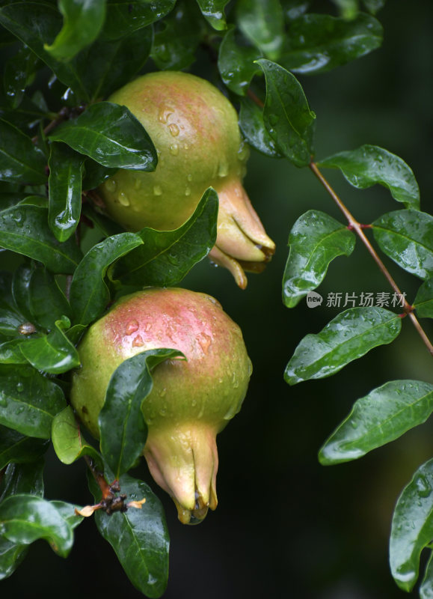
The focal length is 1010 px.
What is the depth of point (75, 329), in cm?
37.6
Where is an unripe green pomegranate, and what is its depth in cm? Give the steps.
Position in the image: (174, 384)
Edge pixels: (147, 290), (203, 517)
Size in pixels = √((203 - 147)² + (517 - 290)²) = 234 px
Physical size ≈ 8.4 cm
Depth = focal length · physical size / size in pixels = 1010 · 8.4 / 234 = 36.3 cm
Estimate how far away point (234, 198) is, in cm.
41.7
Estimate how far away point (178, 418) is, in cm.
36.1
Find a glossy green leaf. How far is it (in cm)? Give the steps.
Position in the image: (128, 409)
Edge pixels: (116, 478), (144, 352)
Size in pixels = √((144 - 116)² + (478 - 352)²) = 129 px
Physical size ≈ 4.4 cm
Depth = focal length · physical size / size in pixels = 1010 · 4.4 / 129 = 34.4 cm
